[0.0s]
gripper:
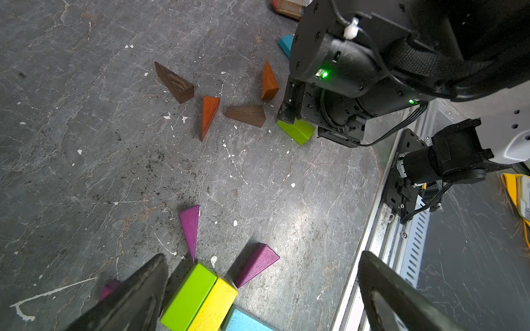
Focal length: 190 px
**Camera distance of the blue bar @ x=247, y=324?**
From the lens, the blue bar @ x=247, y=324 is about 24.1 centimeters away.

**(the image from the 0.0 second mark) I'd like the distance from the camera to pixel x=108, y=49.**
The camera is separated from pixel x=108, y=49 by 28.4 centimeters.

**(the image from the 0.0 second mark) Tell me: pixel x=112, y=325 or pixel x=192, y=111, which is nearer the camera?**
Looking at pixel x=112, y=325 and pixel x=192, y=111, what sits nearer the lens is pixel x=112, y=325.

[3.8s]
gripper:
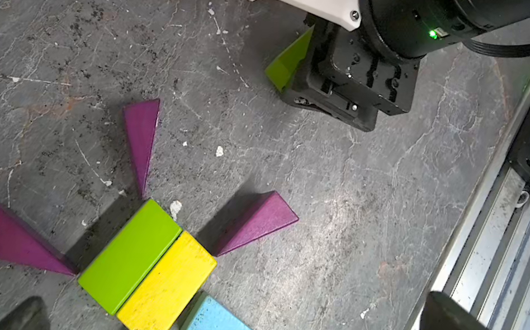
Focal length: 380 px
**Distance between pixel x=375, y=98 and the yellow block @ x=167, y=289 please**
The vector from pixel x=375, y=98 to the yellow block @ x=167, y=289 has a length of 16.7 centimeters.

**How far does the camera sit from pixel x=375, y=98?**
Pixel x=375, y=98 has a depth from the camera of 23.3 centimeters.

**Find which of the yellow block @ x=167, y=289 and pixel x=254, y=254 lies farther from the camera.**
When the yellow block @ x=167, y=289 and pixel x=254, y=254 are compared by camera distance, the farther is pixel x=254, y=254.

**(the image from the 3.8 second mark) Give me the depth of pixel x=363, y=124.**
The z-distance from the camera to pixel x=363, y=124 is 25.7 centimeters.

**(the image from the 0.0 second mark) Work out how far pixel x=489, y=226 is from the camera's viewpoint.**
The camera depth at pixel x=489, y=226 is 47.2 centimeters.

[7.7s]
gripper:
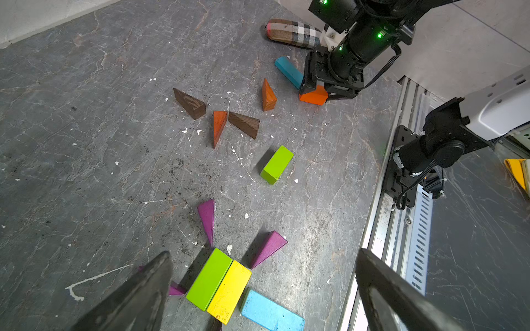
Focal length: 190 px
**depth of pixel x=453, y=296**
Pixel x=453, y=296 sits 32.9 centimeters from the camera.

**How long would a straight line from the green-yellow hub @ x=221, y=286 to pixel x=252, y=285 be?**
The green-yellow hub @ x=221, y=286 and pixel x=252, y=285 are 5.5 centimeters apart.

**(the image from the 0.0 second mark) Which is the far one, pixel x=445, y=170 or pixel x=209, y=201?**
Of the two, pixel x=445, y=170 and pixel x=209, y=201, the farther is pixel x=445, y=170.

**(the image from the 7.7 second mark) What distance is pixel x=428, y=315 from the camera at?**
Pixel x=428, y=315 has a depth from the camera of 5.3 centimeters.

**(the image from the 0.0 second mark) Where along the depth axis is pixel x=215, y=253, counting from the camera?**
From where the picture was taken, pixel x=215, y=253 is about 26.2 centimeters away.

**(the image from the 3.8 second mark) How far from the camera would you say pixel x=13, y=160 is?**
The photo places pixel x=13, y=160 at a depth of 23.6 centimeters.

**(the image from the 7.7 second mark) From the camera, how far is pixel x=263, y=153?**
The distance between the lens and pixel x=263, y=153 is 35.7 centimeters.

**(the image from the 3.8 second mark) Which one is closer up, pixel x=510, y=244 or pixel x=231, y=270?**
Looking at pixel x=510, y=244 and pixel x=231, y=270, the camera sits closer to pixel x=231, y=270.

